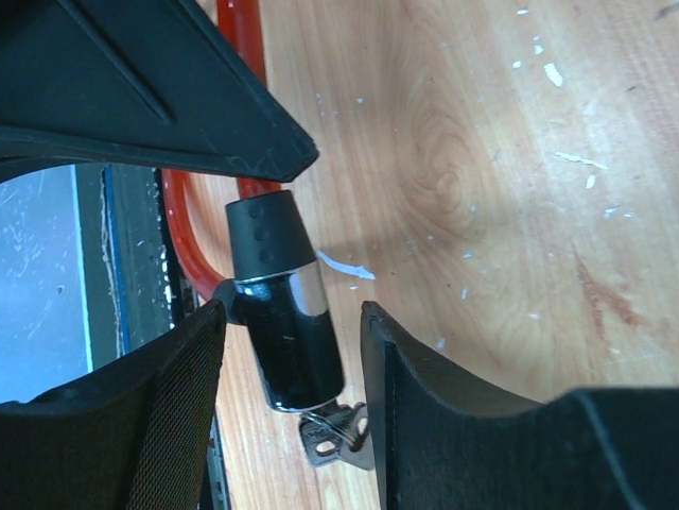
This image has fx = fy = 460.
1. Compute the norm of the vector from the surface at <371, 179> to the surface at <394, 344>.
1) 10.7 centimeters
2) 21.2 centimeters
1) 10.7 centimeters
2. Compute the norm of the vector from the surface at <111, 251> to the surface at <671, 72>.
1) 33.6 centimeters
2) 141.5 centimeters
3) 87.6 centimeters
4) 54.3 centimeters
1) 33.6 centimeters
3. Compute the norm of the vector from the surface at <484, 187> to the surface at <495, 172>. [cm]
0.6 centimeters.
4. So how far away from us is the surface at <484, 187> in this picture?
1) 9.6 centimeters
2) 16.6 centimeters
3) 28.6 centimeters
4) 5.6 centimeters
2) 16.6 centimeters
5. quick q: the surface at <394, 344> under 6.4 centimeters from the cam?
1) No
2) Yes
1) No
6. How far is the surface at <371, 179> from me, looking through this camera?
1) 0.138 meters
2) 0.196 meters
2) 0.196 meters
